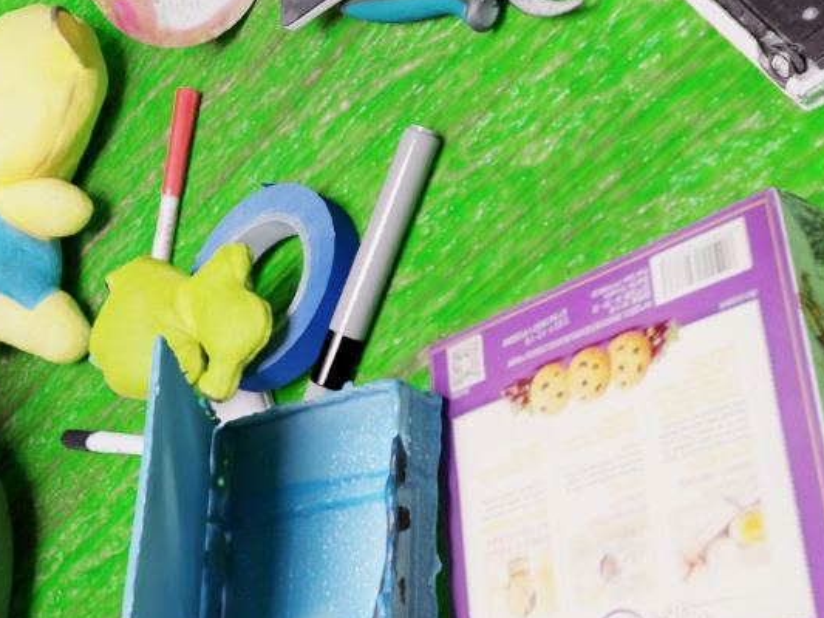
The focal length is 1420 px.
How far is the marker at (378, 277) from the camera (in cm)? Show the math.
Opposite edges: (425, 126), (322, 394)
Real size across the view ≈ 11.7 cm
Size in the image = √((425 - 322)² + (394 - 126)²) = 287 px
Depth = focal length · real size / size in the image = 1420 · 11.7 / 287 = 57.9 cm
